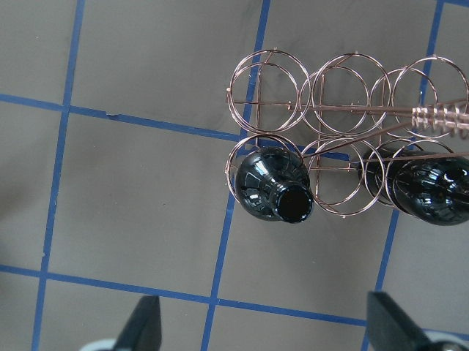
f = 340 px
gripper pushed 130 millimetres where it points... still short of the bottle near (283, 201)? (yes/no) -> No
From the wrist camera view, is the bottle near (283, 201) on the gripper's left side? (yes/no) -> No
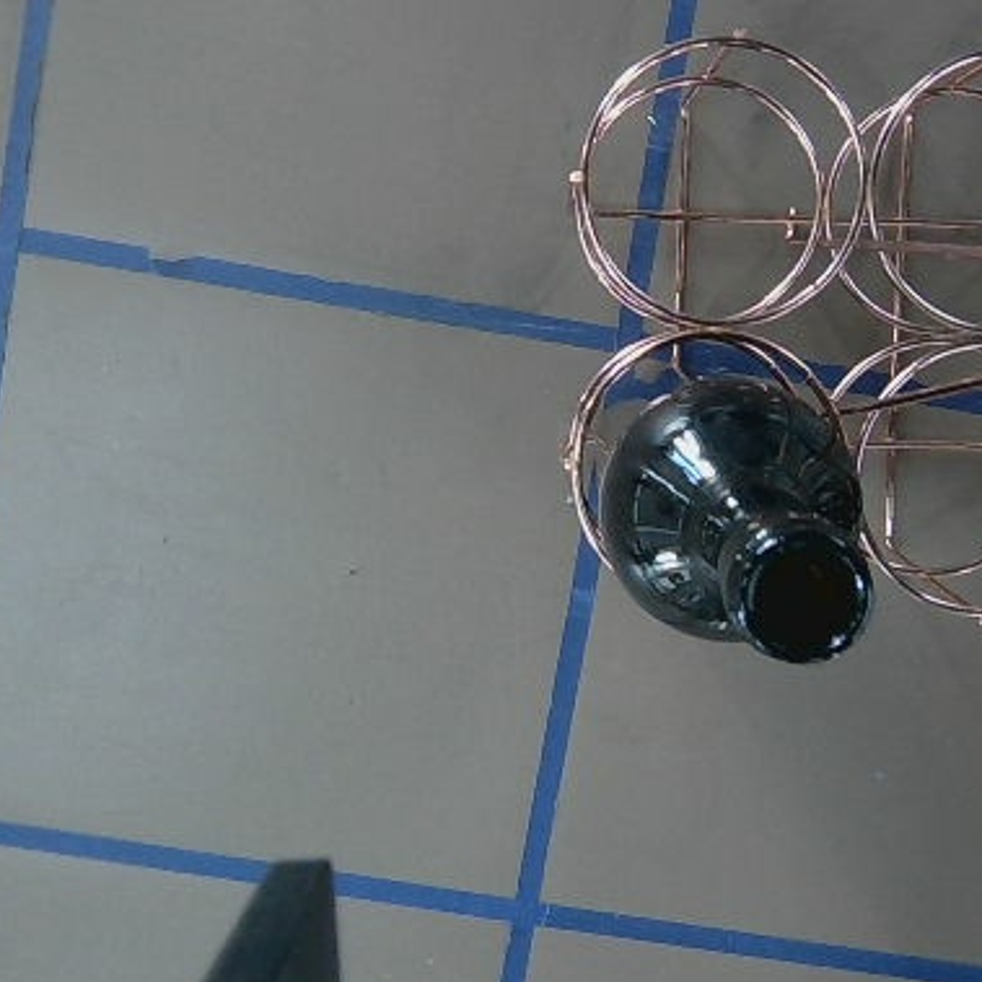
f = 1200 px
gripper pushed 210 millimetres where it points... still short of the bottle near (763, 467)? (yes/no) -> No
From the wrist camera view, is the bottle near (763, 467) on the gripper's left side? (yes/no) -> No
